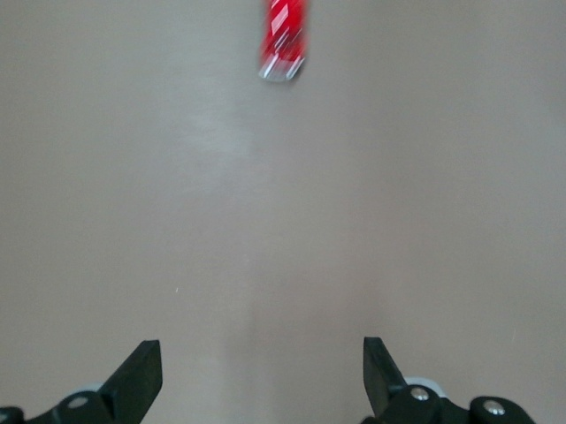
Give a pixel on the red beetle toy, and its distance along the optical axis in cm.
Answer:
(284, 41), 37.7 cm

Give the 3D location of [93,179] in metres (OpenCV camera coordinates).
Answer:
(-0.204, -0.038, 0.360)

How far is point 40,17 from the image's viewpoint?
368mm

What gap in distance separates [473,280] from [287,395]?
0.803ft

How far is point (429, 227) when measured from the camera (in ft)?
1.280

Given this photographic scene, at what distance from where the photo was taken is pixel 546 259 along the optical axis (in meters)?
0.400

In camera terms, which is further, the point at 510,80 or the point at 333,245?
the point at 510,80

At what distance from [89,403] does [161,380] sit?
0.173 ft

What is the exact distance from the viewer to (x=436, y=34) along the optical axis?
0.408m

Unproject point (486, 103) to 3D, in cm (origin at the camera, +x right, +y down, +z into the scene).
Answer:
(24.1, -13.5, 40.8)

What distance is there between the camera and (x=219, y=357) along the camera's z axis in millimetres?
359

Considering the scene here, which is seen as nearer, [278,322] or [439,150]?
[278,322]

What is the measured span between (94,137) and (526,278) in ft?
1.679

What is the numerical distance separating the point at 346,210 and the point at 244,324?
0.544 feet

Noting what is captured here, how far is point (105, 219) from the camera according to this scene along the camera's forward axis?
1.176 ft

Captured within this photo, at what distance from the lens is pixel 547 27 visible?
1.385 ft

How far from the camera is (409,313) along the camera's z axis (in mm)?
381
